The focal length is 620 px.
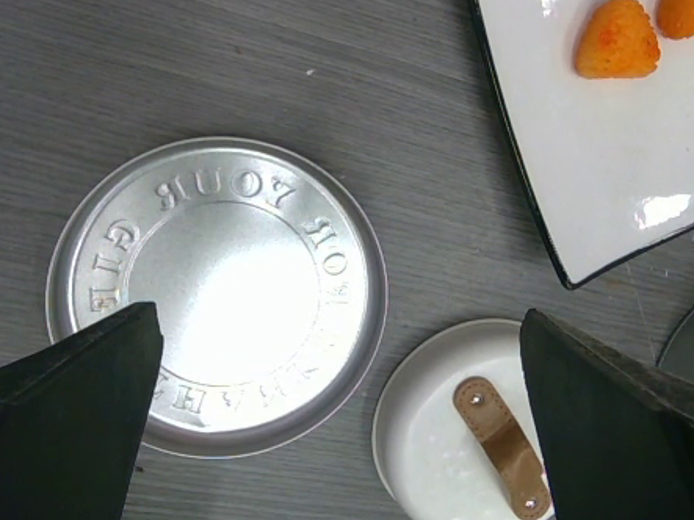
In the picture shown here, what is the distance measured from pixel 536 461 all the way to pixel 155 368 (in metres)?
0.19

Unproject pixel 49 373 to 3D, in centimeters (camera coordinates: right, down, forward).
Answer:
(-4.7, 1.8, 9.8)

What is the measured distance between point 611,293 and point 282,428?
17.3 centimetres

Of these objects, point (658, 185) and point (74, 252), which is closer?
point (74, 252)

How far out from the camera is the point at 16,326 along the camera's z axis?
0.25 metres

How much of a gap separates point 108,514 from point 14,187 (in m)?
0.17

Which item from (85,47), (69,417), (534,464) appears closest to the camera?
(69,417)

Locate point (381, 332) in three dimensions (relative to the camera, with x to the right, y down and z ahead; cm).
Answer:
(1.6, 3.3, 28.1)

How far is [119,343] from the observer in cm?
12.2

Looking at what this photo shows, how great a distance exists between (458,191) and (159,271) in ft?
0.44

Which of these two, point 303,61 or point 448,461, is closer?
point 303,61

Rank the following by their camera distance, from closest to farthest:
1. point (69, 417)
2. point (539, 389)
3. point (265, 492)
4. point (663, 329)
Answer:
point (69, 417), point (539, 389), point (265, 492), point (663, 329)

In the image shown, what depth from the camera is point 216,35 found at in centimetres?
24.1

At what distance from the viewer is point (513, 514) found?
11.41 inches

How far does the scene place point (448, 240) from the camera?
0.28m

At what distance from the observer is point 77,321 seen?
0.25m

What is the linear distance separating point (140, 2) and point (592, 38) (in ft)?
0.60

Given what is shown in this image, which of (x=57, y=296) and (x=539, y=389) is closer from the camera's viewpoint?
(x=539, y=389)

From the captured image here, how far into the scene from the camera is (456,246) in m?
0.28

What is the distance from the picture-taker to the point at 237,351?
0.27 meters

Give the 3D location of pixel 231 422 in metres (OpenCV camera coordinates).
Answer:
(-0.052, 0.073, 0.277)

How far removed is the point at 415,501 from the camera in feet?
0.92

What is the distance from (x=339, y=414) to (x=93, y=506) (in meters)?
0.19
